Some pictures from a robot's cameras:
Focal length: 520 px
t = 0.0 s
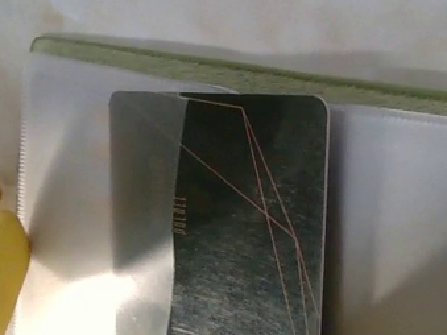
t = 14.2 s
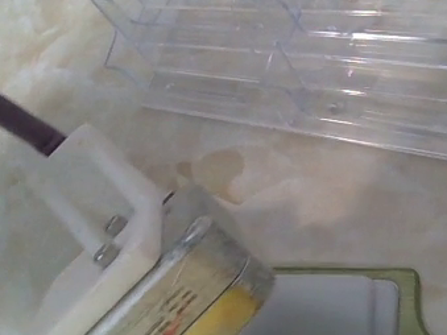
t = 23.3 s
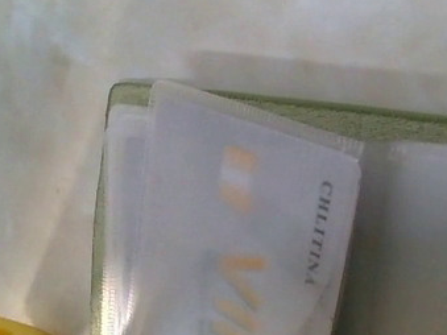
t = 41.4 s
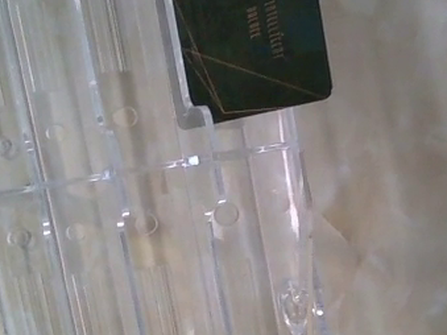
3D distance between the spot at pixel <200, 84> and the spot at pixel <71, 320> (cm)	12.6
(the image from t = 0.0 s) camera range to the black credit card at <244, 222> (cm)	9.5
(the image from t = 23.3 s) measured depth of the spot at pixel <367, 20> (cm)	9.6
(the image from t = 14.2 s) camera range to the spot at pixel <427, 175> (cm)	19.1
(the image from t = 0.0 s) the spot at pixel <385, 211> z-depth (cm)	8.9
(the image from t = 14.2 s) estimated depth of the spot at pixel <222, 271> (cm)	11.1
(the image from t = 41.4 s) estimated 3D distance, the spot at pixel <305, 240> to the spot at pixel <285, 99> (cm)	11.7
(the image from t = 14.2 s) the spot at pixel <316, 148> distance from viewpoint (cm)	22.4
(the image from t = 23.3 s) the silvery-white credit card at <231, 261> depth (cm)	10.5
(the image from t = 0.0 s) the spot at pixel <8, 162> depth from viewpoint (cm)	16.3
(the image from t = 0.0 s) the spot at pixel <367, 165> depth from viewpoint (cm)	9.1
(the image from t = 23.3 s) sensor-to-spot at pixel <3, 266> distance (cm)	18.3
